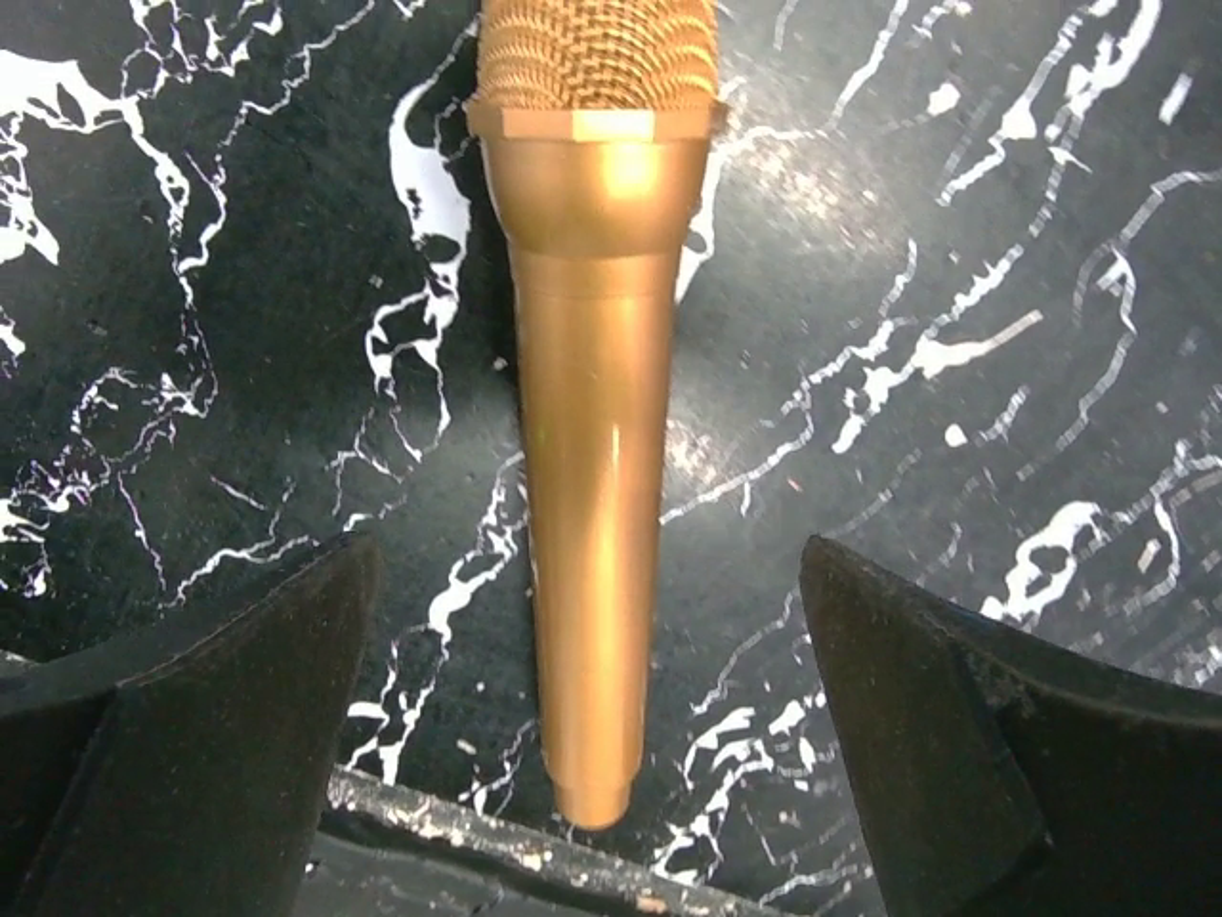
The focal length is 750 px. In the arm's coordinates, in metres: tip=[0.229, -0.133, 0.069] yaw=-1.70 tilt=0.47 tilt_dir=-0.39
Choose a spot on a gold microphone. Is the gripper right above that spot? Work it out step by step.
Gold microphone: at (596, 109)
Going straight down, the gripper lands at: (574, 500)
Gap right in the picture ≈ 0.002 m
Gap up in the picture ≈ 0.081 m
Picture right, in the arm's axes = (cos(yaw), sin(yaw)) = (cos(-1.70), sin(-1.70)) = (-0.129, -0.992)
Picture up, in the arm's axes = (-sin(yaw), cos(yaw)) = (0.992, -0.129)
Move = gap right · picture right + gap up · picture up = 0.002 · (-0.129, -0.992) + 0.081 · (0.992, -0.129) = (0.080, -0.012) m
Target = tip + move = (0.229, -0.133) + (0.080, -0.012) = (0.309, -0.145) m
Length of the move = √(0.080² + (-0.012)²) = 0.081 m
Lined up (within 0.02 m)? 0.081 ≥ 0.02, so no
